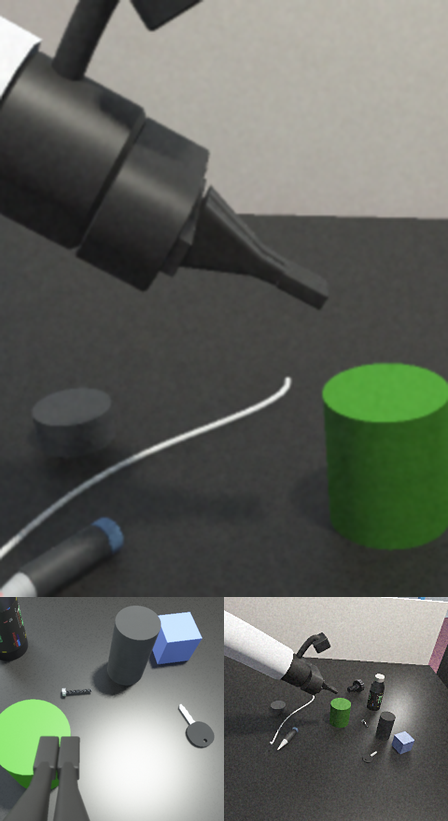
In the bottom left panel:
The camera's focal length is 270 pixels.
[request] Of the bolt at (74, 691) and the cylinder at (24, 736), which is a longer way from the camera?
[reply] the bolt
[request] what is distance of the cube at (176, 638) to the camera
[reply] approx. 0.293 m
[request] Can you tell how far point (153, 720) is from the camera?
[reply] approx. 0.290 m
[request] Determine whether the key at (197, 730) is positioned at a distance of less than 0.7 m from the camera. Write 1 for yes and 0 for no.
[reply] 1
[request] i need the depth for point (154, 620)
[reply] approx. 0.250 m
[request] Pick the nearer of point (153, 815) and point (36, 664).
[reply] point (153, 815)
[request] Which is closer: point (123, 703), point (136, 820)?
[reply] point (136, 820)
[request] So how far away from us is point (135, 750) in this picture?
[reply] approx. 0.272 m
